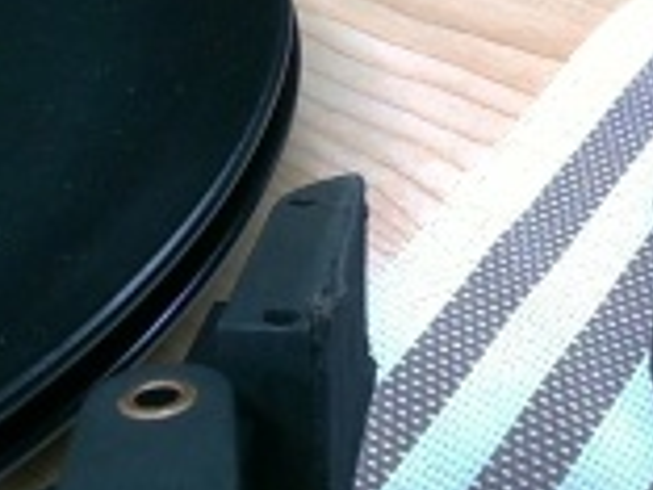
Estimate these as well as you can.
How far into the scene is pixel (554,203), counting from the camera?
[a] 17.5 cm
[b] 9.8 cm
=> a
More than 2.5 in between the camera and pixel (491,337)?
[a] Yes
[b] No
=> a
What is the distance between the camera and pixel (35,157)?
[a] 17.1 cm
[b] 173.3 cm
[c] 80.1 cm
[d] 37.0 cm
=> a
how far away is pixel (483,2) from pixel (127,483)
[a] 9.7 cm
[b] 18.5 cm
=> b
